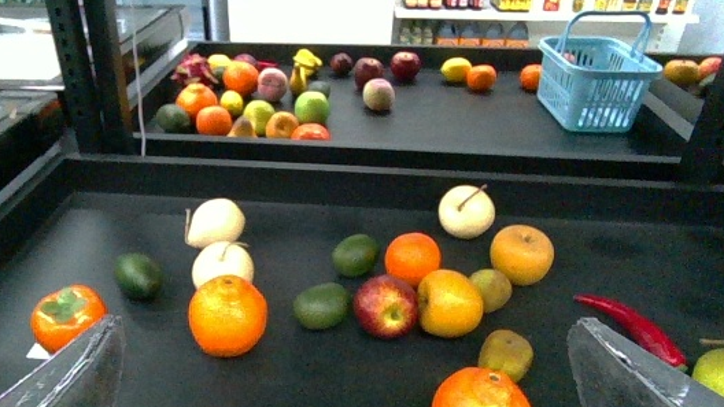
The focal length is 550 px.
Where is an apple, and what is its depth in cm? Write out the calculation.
Pixel: (387, 304)
Edge pixels: (376, 277), (396, 336)
Size in the image = sqrt((396 - 376)^2 + (336 - 277)^2) = 62 px
True size ≈ 7.7 cm
Depth = focal length * true size / size in the image = 550 * 7.7 / 62 = 68.3 cm
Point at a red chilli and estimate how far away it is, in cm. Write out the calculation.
Pixel: (630, 325)
Edge pixels: (589, 294), (686, 361)
Size in the image = sqrt((686 - 589)^2 + (361 - 294)^2) = 118 px
True size ≈ 14.2 cm
Depth = focal length * true size / size in the image = 550 * 14.2 / 118 = 66.2 cm
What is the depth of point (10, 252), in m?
0.862
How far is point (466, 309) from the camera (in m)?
0.663
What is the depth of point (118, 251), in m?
0.876
